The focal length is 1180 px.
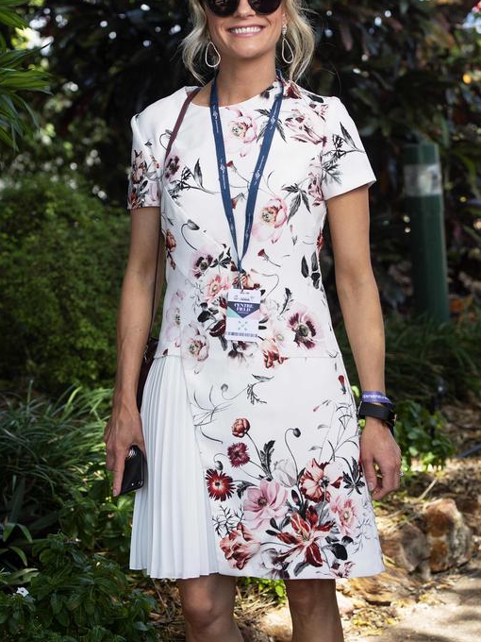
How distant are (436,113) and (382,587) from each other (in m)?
3.07

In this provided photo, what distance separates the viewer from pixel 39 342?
552 centimetres

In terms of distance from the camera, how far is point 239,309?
8.21 feet

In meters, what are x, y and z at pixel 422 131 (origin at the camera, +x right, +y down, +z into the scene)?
(0.96, -0.99, 6.16)

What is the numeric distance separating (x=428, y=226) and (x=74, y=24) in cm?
220

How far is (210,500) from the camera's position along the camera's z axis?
2.53m

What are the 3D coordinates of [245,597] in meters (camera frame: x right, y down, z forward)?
(0.02, 0.92, 3.92)

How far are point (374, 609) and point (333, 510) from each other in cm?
171

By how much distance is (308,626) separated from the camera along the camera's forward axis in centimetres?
263

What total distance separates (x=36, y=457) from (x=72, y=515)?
44cm

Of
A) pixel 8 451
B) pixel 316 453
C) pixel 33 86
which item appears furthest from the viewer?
pixel 8 451

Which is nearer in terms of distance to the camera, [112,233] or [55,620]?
[55,620]

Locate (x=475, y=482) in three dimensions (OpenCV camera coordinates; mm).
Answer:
(996, 685, 4986)

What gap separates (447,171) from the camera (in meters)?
7.05

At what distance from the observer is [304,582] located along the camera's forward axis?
2585 millimetres

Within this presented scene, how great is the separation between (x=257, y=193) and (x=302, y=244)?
0.49 feet

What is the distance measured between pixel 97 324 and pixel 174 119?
2.89 meters

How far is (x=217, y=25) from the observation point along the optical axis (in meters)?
2.60

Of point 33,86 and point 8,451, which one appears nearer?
point 33,86

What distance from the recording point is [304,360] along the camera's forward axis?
8.28 ft

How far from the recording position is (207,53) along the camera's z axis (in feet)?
9.32

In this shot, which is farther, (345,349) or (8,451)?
(345,349)

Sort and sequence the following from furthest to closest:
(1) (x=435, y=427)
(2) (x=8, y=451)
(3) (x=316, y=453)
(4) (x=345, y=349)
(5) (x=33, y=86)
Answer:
1. (4) (x=345, y=349)
2. (1) (x=435, y=427)
3. (2) (x=8, y=451)
4. (5) (x=33, y=86)
5. (3) (x=316, y=453)
